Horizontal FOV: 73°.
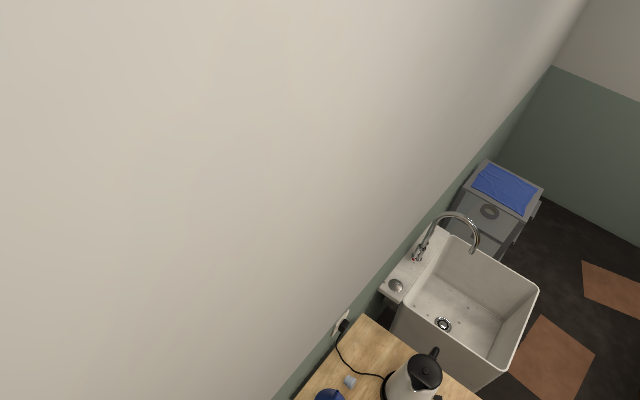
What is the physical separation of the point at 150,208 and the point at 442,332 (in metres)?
1.672

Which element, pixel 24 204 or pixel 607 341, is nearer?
pixel 24 204

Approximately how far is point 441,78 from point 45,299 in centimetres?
80.4

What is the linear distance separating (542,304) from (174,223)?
130.38 inches

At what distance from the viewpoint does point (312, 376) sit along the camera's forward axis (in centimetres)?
153.8

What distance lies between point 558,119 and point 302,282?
3.564 metres

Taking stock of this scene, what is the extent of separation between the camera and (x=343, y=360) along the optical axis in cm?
159.6

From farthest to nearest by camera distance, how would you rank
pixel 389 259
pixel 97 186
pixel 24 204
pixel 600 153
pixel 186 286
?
1. pixel 600 153
2. pixel 389 259
3. pixel 186 286
4. pixel 97 186
5. pixel 24 204

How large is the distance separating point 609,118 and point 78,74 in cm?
404.2

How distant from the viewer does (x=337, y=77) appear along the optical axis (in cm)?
50.5

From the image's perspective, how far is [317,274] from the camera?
36.14 inches

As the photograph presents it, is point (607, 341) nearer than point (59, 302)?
No

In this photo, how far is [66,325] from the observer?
34.6cm

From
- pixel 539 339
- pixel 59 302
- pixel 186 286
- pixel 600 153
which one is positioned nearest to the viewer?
pixel 59 302

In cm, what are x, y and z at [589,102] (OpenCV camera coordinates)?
(215.0, -77.8, 345.1)

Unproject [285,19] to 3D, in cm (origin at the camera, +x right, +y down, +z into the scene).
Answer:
(-2.9, -15.3, 36.8)

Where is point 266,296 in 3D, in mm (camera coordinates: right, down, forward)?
(-89, 160, 718)

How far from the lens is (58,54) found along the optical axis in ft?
0.745

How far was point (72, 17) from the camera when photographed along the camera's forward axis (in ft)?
0.731

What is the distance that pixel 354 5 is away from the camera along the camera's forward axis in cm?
44.9

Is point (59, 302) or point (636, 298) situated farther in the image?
point (636, 298)

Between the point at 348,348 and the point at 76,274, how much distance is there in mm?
1439

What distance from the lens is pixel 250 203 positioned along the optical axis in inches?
19.46
